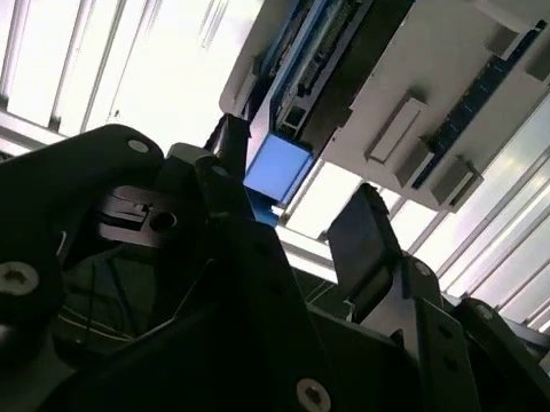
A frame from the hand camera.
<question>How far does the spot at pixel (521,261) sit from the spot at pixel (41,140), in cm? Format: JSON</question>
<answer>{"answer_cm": 43.1}</answer>
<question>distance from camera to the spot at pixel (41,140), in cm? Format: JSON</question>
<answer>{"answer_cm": 35.2}</answer>
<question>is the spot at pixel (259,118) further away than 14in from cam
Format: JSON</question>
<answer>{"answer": false}</answer>
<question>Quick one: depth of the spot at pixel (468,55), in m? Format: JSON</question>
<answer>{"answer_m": 0.312}</answer>
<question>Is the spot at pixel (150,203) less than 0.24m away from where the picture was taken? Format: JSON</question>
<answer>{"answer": true}</answer>
